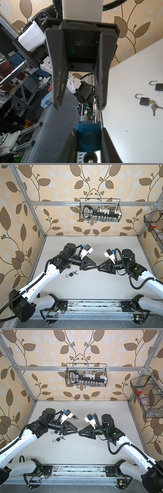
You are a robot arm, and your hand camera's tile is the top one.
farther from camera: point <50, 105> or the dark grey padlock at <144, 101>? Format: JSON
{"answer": "point <50, 105>"}

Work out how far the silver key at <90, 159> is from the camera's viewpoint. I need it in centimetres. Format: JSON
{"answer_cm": 6.2}

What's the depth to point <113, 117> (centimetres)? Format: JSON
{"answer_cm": 41.2}

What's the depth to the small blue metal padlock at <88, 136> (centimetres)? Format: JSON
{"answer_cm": 8.3}

